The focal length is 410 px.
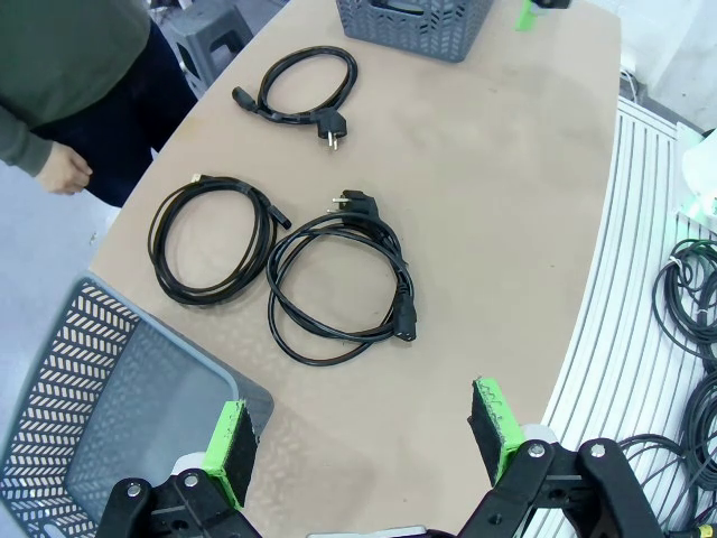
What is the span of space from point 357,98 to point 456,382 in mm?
398

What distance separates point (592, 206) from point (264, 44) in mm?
558

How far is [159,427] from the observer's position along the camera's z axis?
394 mm

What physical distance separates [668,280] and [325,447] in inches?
24.59

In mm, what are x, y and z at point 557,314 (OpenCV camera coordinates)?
(234, 42, 421)

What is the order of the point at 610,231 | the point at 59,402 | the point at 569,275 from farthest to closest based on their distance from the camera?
the point at 610,231 > the point at 569,275 > the point at 59,402

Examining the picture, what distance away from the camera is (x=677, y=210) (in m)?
0.602

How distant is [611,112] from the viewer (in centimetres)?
52.7

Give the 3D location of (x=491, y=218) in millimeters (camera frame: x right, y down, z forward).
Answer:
(168, -72, 465)

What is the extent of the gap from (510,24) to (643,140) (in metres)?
0.381

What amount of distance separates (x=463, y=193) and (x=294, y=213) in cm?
20.6

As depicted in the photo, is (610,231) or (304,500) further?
(610,231)

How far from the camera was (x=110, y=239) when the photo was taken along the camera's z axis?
1.552ft

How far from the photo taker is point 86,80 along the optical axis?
0.482 meters

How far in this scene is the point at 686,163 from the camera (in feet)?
2.056

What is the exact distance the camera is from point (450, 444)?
14.96 inches

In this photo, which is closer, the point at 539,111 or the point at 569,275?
the point at 569,275

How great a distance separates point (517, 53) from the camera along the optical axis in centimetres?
57.1

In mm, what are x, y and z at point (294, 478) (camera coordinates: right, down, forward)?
(-58, 202, 374)

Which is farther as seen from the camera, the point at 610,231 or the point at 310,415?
the point at 610,231

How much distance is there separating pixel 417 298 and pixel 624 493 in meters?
0.366

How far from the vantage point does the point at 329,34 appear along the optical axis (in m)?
0.588

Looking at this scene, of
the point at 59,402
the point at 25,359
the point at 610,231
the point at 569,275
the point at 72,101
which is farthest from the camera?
the point at 25,359
